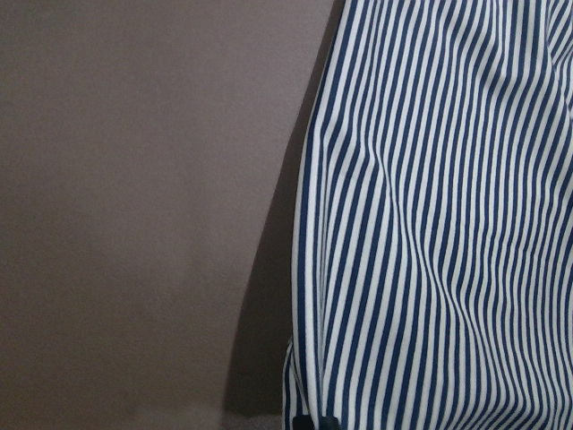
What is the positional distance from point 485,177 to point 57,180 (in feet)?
0.69

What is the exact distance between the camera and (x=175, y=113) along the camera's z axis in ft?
0.59

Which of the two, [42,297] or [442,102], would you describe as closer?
[42,297]

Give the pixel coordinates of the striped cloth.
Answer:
[448,225]

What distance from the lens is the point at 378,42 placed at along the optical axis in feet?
0.71

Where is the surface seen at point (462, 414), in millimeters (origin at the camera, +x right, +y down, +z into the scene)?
(83, 93, 197)

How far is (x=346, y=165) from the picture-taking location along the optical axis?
0.657 ft

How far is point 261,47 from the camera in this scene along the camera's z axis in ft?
0.64

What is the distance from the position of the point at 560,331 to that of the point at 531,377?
0.04 meters

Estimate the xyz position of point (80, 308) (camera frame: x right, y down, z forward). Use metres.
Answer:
(-0.078, 0.035, 0.157)

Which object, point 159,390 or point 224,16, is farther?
point 224,16

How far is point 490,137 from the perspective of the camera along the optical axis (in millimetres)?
236

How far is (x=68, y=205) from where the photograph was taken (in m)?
0.16

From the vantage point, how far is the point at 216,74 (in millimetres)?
187

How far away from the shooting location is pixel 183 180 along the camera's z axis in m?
0.18

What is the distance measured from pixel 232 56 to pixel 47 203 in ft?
0.33

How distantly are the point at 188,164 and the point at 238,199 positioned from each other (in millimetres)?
26

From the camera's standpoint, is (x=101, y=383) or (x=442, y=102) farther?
(x=442, y=102)
